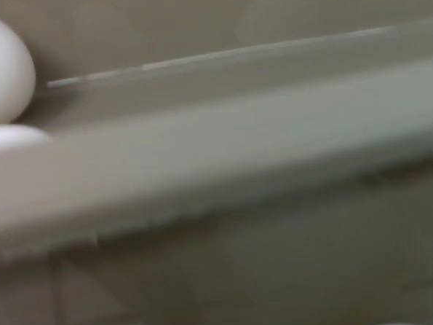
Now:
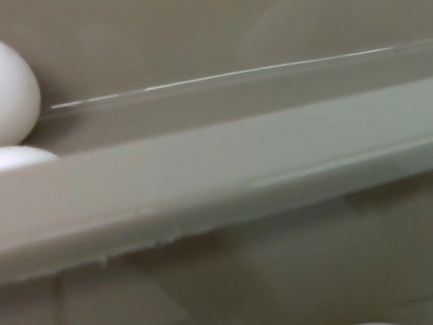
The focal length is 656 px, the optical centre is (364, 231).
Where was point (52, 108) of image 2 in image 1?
[48, 85]
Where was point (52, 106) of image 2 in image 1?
[48, 83]
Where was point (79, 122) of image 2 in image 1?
[74, 99]
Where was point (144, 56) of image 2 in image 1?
[141, 33]
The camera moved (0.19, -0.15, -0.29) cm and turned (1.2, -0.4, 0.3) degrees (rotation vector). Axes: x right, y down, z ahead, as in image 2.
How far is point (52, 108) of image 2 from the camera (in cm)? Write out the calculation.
In image 1: (48, 85)
Lens distortion: small
Corrected for the turn = (48, 85) rotated by (-1.2, 0.4, -0.3) degrees = (54, 101)
Parallax in y = 101 - 108 = -7 px, too small to triangulate
Estimated depth ≈ 23.9 cm
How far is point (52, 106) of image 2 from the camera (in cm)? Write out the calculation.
In image 1: (48, 83)
Lens distortion: small
Corrected for the turn = (48, 83) rotated by (-1.2, 0.4, -0.3) degrees = (54, 99)
Parallax in y = 99 - 106 = -7 px, too small to triangulate
Estimated depth ≈ 23.8 cm
